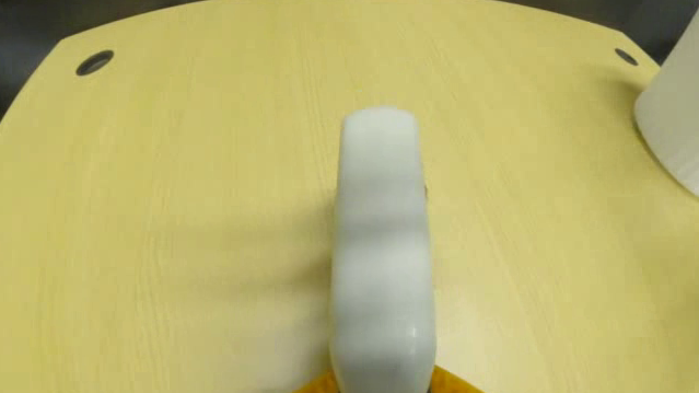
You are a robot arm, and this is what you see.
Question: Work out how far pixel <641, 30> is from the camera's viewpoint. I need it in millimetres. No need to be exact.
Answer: Roughly 560 mm.

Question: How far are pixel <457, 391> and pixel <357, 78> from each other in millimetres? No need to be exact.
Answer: Roughly 326 mm in a straight line.

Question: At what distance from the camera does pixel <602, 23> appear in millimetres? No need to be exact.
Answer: Roughly 562 mm from the viewpoint.

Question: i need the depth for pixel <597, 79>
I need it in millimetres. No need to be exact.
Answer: Depth: 415 mm.

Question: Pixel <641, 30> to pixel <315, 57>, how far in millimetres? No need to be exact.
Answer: Around 862 mm.

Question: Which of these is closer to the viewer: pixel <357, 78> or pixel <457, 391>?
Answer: Going with pixel <457, 391>.

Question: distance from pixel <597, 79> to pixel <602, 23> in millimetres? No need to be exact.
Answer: 357 mm or so.

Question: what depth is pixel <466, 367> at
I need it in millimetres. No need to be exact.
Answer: 189 mm or so.

